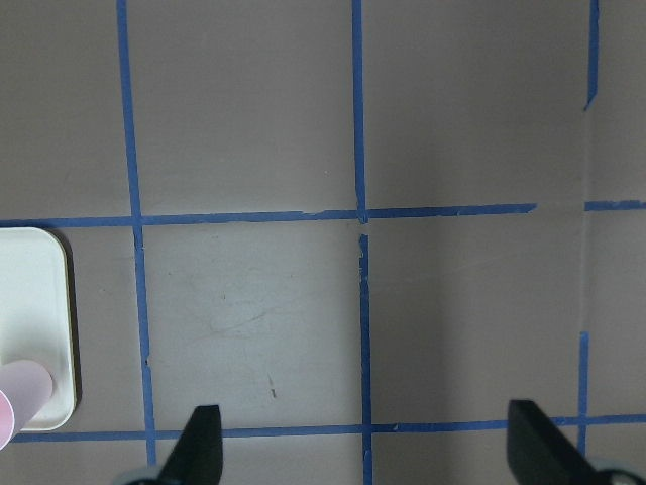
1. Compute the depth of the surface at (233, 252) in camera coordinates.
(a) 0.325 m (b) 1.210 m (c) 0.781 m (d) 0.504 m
d
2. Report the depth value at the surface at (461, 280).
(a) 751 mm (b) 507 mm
b
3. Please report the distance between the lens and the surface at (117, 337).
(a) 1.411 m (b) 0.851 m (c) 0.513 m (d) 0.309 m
c
